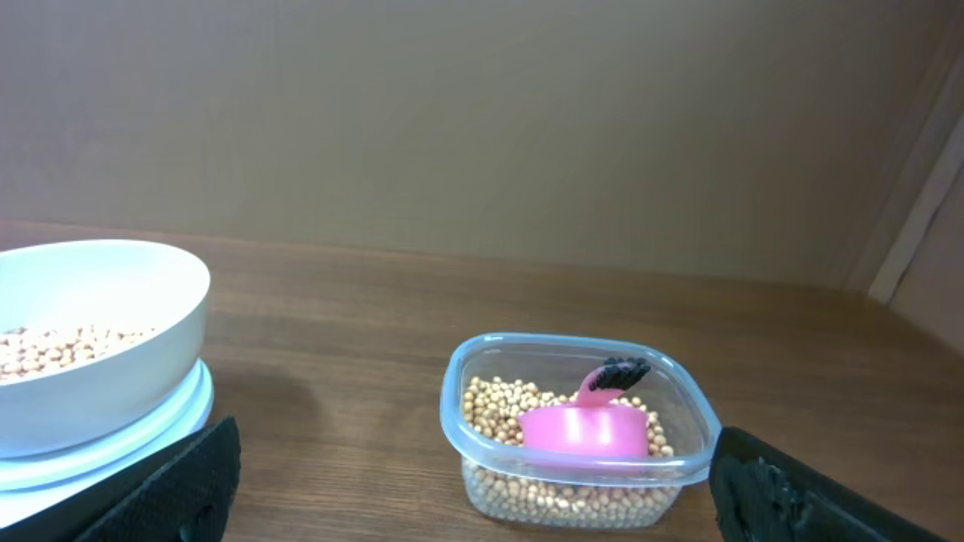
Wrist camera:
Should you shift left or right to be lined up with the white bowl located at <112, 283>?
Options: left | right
left
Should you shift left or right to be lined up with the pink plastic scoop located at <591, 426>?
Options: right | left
right
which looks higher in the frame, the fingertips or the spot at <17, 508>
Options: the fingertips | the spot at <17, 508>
the fingertips
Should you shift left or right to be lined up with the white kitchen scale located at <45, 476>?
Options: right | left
left
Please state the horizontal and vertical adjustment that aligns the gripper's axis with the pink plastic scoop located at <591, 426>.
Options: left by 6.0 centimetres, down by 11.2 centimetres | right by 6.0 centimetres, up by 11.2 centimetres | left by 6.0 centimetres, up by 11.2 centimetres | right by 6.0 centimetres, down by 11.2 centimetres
right by 6.0 centimetres, down by 11.2 centimetres
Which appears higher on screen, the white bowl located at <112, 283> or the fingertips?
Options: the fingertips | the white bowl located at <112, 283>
the white bowl located at <112, 283>
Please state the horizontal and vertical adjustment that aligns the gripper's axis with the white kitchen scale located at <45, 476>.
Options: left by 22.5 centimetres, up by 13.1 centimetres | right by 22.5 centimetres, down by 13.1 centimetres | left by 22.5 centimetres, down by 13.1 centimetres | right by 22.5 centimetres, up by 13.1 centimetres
left by 22.5 centimetres, down by 13.1 centimetres
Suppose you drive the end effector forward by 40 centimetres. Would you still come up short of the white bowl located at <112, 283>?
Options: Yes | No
No
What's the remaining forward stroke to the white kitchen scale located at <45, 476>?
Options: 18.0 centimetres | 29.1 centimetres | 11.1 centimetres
11.1 centimetres
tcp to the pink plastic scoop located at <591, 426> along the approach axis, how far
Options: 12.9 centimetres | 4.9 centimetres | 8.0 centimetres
12.9 centimetres
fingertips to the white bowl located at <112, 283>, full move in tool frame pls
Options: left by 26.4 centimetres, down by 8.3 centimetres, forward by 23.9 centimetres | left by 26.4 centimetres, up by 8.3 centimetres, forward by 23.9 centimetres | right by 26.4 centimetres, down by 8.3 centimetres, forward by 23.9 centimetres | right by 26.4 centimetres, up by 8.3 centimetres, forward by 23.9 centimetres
left by 26.4 centimetres, down by 8.3 centimetres, forward by 23.9 centimetres
